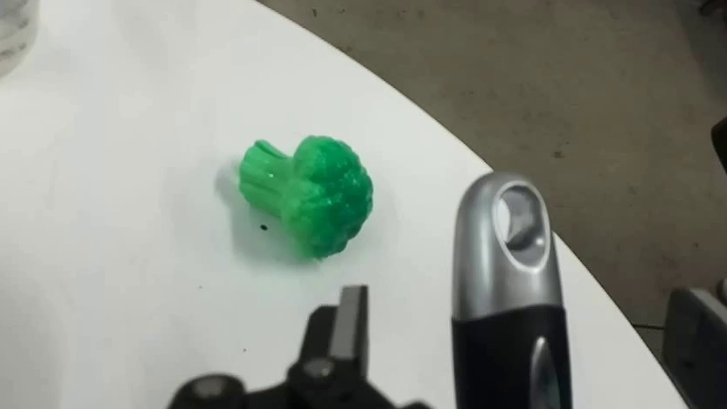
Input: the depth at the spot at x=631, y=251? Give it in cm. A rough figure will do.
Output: about 155 cm
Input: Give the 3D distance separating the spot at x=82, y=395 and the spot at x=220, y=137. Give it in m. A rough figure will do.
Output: about 0.14 m
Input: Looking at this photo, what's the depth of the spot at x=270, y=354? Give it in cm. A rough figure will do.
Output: about 29 cm
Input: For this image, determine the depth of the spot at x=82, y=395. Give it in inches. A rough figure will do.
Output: about 10 in
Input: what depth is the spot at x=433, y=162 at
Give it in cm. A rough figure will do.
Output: about 37 cm
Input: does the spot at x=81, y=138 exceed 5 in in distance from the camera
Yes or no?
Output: yes
